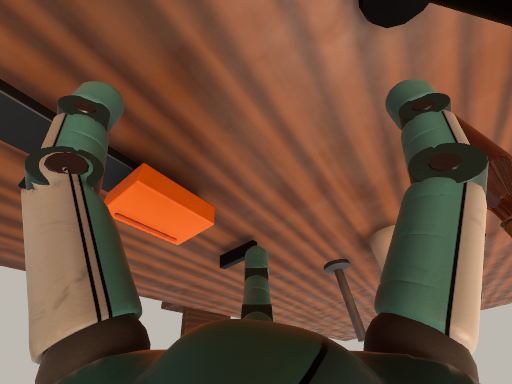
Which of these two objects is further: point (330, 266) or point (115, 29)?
point (330, 266)

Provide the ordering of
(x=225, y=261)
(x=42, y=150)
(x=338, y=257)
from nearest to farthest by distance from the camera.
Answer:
(x=42, y=150), (x=225, y=261), (x=338, y=257)

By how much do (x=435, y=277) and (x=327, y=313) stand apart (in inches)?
34.40

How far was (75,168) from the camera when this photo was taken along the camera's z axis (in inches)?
2.64

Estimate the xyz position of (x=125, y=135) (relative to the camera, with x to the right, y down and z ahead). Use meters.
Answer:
(-0.122, -0.053, 0.214)

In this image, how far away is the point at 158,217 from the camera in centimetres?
22.5

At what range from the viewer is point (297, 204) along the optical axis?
1.052ft

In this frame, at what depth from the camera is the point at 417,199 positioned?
6.4cm

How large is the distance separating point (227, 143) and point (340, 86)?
0.117 m

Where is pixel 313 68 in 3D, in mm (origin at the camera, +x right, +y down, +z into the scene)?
(47, -102, 188)

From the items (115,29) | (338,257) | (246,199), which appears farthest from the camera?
(338,257)

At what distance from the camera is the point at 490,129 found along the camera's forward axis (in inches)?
10.13

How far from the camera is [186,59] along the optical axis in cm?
17.3

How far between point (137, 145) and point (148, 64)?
80 mm

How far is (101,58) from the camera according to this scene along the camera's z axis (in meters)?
0.167

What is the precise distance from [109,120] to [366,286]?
70.0cm

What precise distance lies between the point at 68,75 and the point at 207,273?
37.9cm

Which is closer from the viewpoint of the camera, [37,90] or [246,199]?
[37,90]

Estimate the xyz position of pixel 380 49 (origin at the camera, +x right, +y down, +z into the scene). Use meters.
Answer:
(0.100, -0.114, 0.183)

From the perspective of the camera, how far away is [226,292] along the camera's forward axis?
21.35 inches

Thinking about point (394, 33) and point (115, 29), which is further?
point (394, 33)

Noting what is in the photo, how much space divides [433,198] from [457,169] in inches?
0.49

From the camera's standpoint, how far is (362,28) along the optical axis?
6.73 inches
